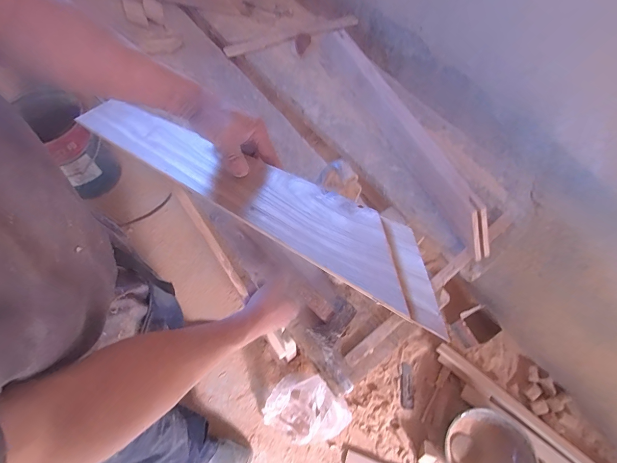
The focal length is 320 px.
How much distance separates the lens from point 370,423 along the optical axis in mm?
1129

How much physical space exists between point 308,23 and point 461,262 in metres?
0.903

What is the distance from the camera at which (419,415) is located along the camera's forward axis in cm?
114.6

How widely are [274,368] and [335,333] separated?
2.452 ft

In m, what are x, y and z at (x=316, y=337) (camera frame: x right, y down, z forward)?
(0.014, 0.194, 0.584)

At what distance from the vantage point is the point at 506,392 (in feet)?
3.819

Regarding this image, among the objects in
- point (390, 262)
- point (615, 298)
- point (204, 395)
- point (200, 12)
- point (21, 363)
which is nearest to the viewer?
point (21, 363)

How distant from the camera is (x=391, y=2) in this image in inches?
40.06

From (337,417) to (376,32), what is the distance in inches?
52.61

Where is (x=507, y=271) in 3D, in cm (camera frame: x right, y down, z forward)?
(70.0, 14.1, 112.7)

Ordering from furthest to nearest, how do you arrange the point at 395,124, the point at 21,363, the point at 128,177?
the point at 128,177, the point at 395,124, the point at 21,363

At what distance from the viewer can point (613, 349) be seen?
94.9 cm

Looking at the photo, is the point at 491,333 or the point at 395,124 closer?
the point at 395,124

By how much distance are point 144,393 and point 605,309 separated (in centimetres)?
118.4

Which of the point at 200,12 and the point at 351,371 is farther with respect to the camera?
the point at 200,12

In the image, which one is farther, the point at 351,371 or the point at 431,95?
the point at 431,95

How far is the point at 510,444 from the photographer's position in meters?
1.055

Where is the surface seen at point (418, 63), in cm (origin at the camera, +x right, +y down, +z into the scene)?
(36.2, -55.4, 105.7)

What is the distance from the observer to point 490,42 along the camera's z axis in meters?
0.772

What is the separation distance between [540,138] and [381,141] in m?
0.410

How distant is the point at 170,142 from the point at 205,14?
0.764 meters

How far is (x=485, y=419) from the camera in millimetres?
1089

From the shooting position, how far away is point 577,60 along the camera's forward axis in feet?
2.030
